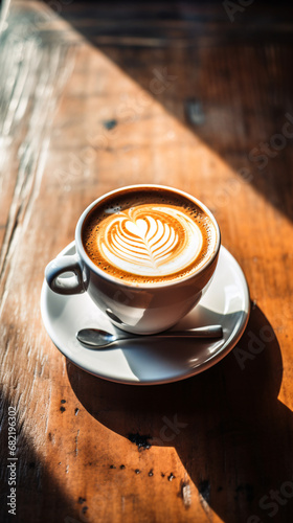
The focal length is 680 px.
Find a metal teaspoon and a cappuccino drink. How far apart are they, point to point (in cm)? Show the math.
Metal teaspoon: at (113, 338), depth ≈ 47.3 cm
Cappuccino drink: at (149, 235), depth ≈ 48.8 cm
Difference in the image plane ≈ 7.6 cm
Depth difference = 48.8 - 47.3 = 1.5 cm
Total distance = √(difference in the image plane² + depth difference²) = √(7.6² + 1.5²) = 7.7 cm
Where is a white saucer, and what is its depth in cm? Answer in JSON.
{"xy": [145, 350], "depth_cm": 46.6}
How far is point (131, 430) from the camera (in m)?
0.447
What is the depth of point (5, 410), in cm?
46.0
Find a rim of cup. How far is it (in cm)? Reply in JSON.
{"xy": [137, 283], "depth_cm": 44.8}
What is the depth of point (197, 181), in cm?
62.0
